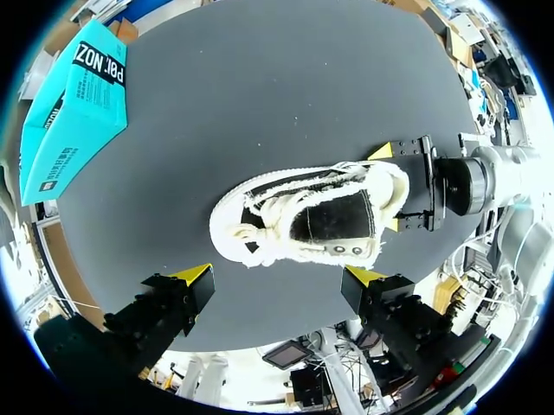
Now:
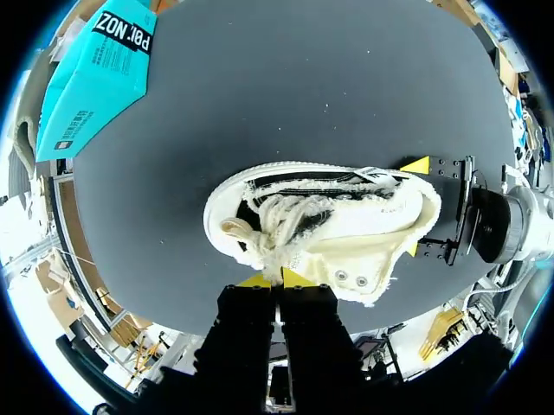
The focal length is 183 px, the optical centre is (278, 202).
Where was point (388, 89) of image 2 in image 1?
[347, 92]
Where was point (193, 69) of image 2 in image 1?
[172, 98]
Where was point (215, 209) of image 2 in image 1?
[222, 221]
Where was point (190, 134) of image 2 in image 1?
[179, 159]
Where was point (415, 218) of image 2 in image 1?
[390, 197]
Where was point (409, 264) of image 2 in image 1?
[395, 239]
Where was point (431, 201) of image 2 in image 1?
[399, 178]
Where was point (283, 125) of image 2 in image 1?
[263, 140]
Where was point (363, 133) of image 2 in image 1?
[331, 135]
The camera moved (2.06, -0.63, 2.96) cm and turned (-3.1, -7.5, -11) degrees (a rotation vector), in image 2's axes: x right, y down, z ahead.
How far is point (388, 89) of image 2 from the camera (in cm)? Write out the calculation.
Match in image 1: (347, 92)
Lens distortion: too large to triangulate
Depth by eye: about 16.6 cm
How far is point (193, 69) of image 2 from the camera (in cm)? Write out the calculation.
Match in image 1: (172, 98)
Lens distortion: too large to triangulate
Depth by eye: about 18.3 cm
